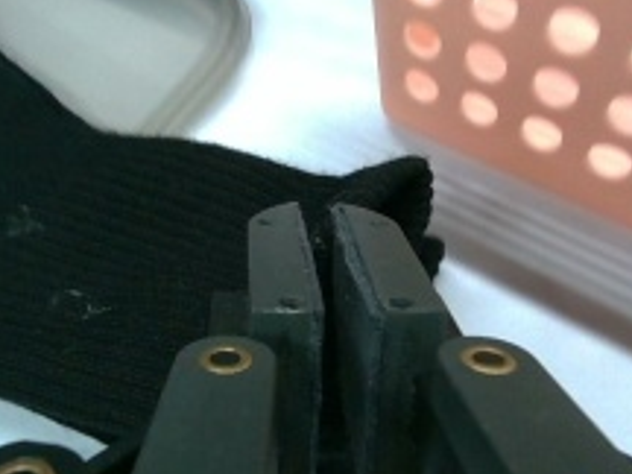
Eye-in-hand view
[request] Is the spot at (408, 147) in excess of 10 centimetres from the lens? Write 1 for yes and 0 for no.
[reply] 1
[request] How far into the scene is the spot at (592, 373), counting from the camera (cm)? Say it as you would aloud.
[reply] Fourteen centimetres.
[request] Quick one: depth of the spot at (428, 136) (cm)? Say it as you would aloud.
[reply] Seventeen centimetres.
[request] From where this photo was taken, how far away is the spot at (162, 16) (cm)? Say it as you would aloud.
[reply] Twenty-one centimetres.
